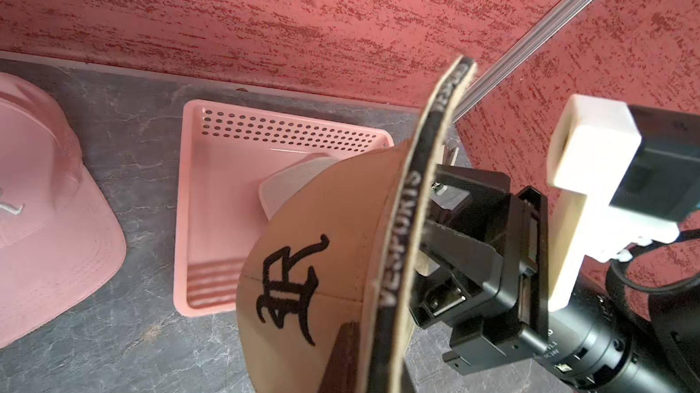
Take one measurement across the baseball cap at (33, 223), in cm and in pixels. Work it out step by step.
Real size ≈ 23.7 cm
Edges: (33, 85), (33, 329)
Size in pixels = 329 - 85 = 244 px
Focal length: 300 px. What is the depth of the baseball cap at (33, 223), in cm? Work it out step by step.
Distance = focal length · real size / size in pixels = 300 · 23.7 / 244 = 29.1 cm
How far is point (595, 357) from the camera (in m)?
0.163
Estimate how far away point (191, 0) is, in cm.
42.4
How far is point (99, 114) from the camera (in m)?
0.411
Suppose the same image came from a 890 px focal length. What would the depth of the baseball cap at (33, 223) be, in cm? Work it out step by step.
Distance = focal length · real size / size in pixels = 890 · 23.7 / 244 = 86.4 cm
